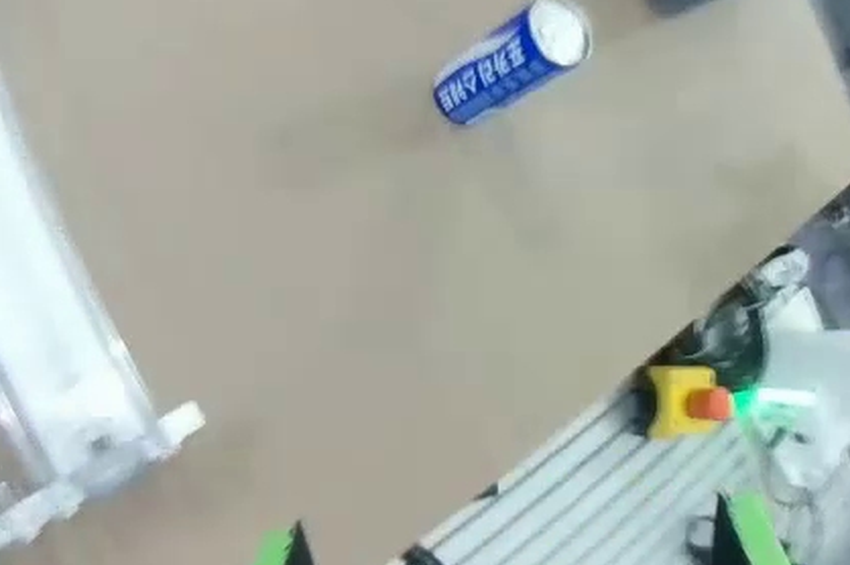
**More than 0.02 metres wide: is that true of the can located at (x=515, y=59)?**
Yes.

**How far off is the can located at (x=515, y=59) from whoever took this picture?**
46.9 centimetres.

